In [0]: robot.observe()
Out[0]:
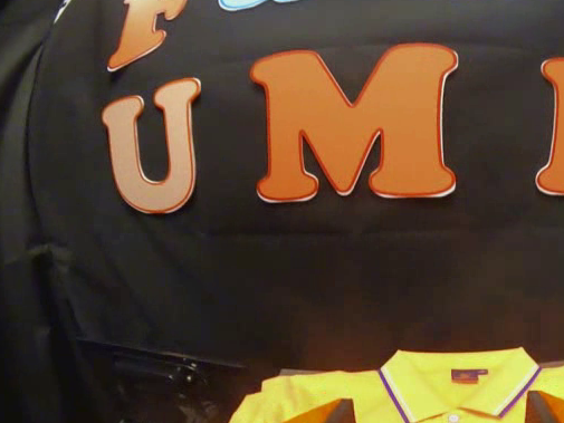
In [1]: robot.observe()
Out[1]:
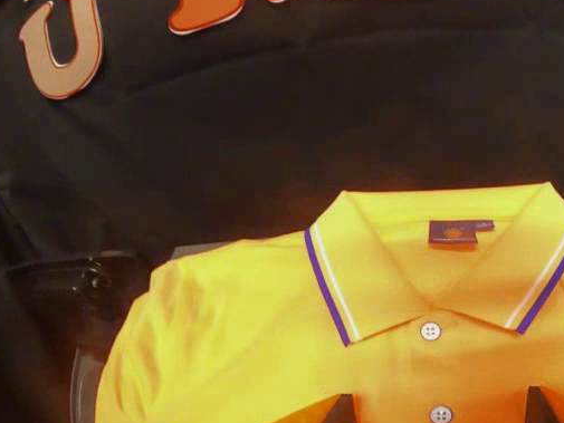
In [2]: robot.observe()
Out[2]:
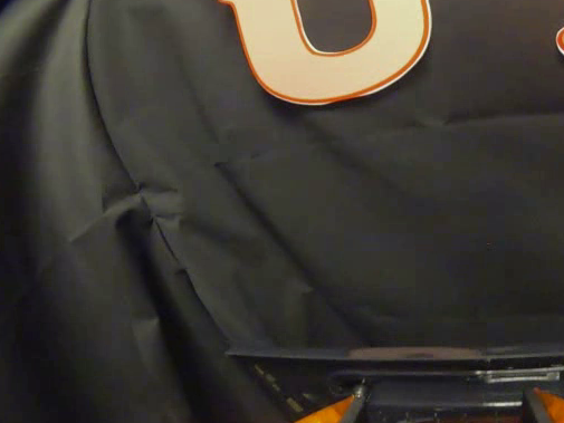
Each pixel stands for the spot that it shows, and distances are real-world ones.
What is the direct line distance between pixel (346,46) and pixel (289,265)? 450 millimeters.
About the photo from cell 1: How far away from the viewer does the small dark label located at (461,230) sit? 203 millimeters.
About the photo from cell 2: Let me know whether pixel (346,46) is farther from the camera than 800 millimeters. No.
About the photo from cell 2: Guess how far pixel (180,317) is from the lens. 686 millimeters.
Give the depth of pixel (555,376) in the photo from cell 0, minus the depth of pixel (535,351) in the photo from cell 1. 122 millimeters.
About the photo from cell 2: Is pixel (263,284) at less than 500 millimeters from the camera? No.
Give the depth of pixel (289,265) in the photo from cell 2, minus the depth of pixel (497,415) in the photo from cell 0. 473 millimeters.
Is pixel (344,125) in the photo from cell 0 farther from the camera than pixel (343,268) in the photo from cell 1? Yes.
